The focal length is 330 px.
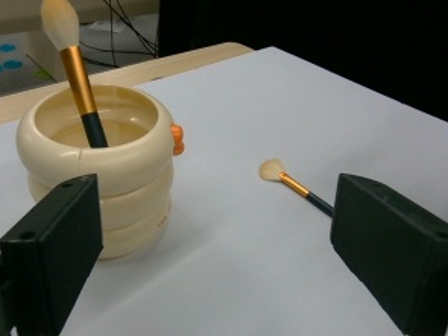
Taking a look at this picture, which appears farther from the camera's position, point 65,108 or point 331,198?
point 331,198

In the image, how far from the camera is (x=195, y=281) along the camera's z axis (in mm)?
239

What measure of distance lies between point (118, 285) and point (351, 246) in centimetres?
18.0

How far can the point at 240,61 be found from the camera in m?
0.567

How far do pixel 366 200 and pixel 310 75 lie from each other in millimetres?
506

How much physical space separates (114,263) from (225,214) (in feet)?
0.342

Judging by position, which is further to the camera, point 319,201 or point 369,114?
point 369,114

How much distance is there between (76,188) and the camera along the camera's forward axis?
0.275 feet

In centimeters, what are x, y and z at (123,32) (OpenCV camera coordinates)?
(-72.2, -97.4, 231.3)

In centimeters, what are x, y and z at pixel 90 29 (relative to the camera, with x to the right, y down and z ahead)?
(-95.5, -98.9, 227.1)

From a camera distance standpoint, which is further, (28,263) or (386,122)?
(386,122)

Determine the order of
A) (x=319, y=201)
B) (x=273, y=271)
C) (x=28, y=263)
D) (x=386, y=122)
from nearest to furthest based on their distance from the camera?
(x=28, y=263) → (x=273, y=271) → (x=319, y=201) → (x=386, y=122)

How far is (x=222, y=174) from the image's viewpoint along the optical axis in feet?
1.103

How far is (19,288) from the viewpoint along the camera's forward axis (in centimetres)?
6.3

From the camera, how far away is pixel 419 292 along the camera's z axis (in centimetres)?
7.3

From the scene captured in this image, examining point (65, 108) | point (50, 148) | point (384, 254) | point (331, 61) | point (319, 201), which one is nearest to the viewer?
point (384, 254)

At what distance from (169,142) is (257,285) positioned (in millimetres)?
125

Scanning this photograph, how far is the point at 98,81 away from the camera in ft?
1.600

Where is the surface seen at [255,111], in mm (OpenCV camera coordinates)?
(41, -74, 443)

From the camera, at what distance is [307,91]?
0.511 m

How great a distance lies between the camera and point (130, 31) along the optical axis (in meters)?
2.344

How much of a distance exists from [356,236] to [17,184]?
0.287 m
